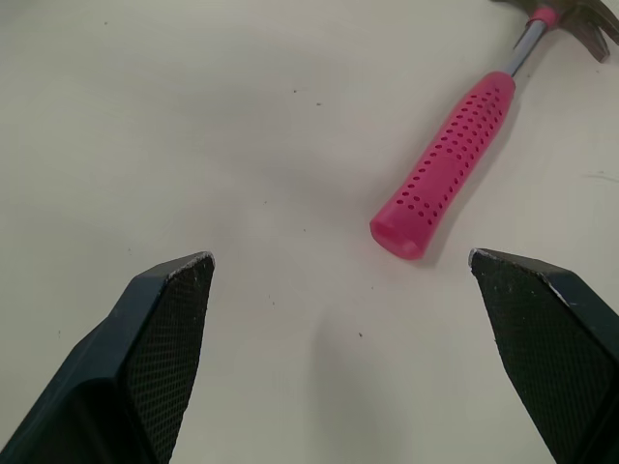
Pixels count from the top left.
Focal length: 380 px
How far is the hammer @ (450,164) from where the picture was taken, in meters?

0.149 m

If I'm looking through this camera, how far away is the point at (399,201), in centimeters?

14.6 cm

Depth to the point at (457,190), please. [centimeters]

15.1 cm

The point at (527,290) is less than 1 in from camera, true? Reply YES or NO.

NO

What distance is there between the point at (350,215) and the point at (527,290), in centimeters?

8.4 cm

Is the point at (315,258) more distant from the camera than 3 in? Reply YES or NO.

YES

